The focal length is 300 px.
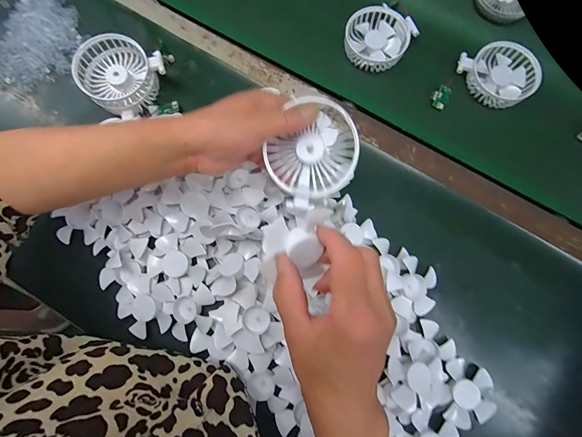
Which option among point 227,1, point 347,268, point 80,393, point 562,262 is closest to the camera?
point 347,268

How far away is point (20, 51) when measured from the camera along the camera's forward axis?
17.24 inches

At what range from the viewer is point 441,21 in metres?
0.52

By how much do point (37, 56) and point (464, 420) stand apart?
2.422 ft

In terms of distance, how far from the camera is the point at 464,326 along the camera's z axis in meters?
0.38

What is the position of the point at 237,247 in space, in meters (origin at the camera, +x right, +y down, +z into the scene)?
(-0.067, 0.036, 0.379)

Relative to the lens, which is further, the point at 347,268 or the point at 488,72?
the point at 488,72

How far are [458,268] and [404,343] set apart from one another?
121mm

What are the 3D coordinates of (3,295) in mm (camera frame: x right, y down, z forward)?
(-408, 109, 430)

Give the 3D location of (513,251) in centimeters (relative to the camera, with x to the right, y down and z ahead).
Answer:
(28.1, 4.2, 38.2)

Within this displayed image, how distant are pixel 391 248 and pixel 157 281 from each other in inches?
11.68

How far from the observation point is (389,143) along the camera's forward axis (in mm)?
423

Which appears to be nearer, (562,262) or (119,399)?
(119,399)

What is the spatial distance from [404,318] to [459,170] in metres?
0.22

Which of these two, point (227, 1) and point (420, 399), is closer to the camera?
point (420, 399)

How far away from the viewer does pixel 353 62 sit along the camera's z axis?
0.45m

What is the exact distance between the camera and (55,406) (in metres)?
0.21

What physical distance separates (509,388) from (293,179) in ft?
1.18

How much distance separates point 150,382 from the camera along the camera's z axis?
10.29 inches

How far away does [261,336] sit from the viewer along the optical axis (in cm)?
35.2

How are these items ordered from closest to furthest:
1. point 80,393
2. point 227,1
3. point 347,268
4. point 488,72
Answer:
point 347,268 → point 80,393 → point 488,72 → point 227,1

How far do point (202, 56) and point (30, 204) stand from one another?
30.0 cm

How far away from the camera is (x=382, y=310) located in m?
0.19
